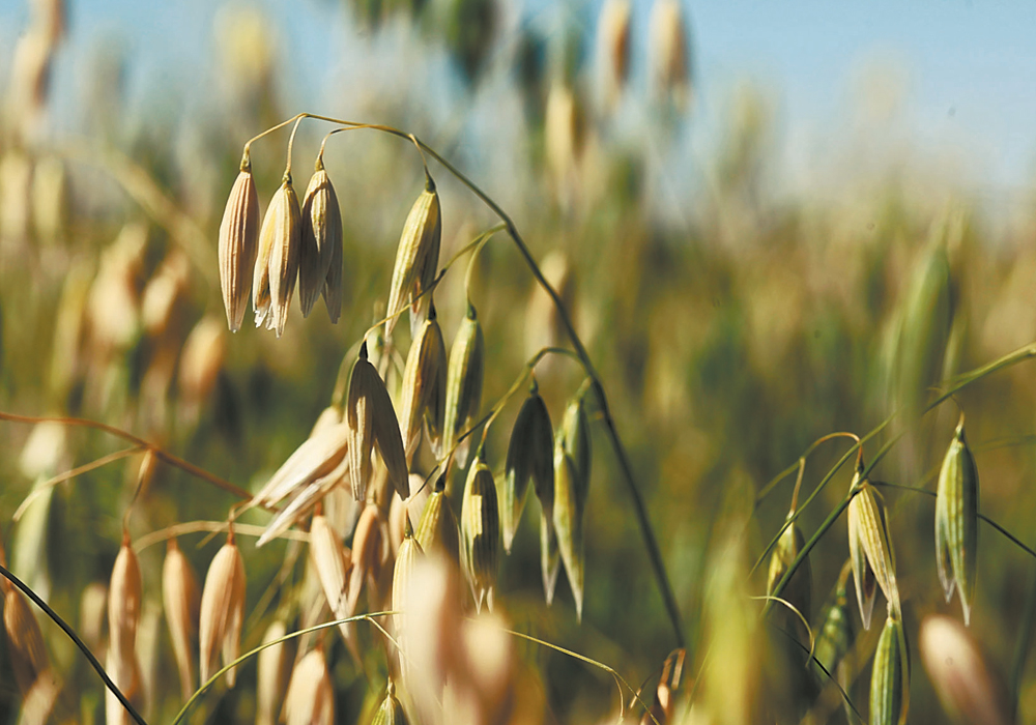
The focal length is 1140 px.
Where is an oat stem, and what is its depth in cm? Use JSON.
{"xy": [580, 349], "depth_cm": 14.4}
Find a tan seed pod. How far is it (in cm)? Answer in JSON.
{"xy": [956, 522], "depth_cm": 13.3}
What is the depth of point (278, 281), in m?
0.125
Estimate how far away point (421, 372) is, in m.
0.134
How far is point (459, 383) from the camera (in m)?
0.142
